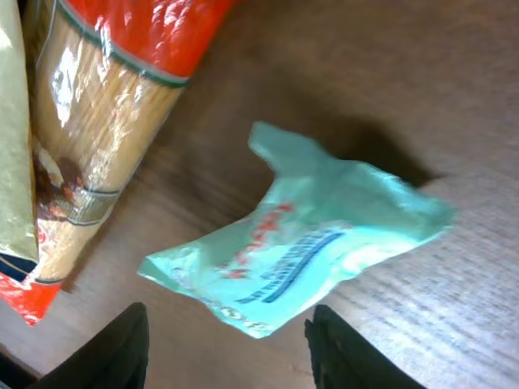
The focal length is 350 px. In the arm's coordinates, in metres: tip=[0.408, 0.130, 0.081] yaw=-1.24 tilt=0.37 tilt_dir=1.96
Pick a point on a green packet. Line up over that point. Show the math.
Green packet: at (337, 217)
Where the gripper would land: (266, 248)
Gap right in the image ≈ 0.023 m
Gap up in the image ≈ 0.013 m
Image right, in the arm's axes = (cos(yaw), sin(yaw)) = (cos(-1.24), sin(-1.24)) = (0.325, -0.946)
Image up, in the arm's axes = (-sin(yaw), cos(yaw)) = (0.946, 0.325)
Move = gap right × image right + gap up × image up = 0.023 × (0.325, -0.946) + 0.013 × (0.946, 0.325) = (0.020, -0.018) m
New position = tip + move = (0.408, 0.130) + (0.020, -0.018) = (0.428, 0.112) m
Length of the move = √(0.020² + (-0.018)²) = 0.027 m
Lined up already (within 0.02 m)? 0.027 ≥ 0.02, so no
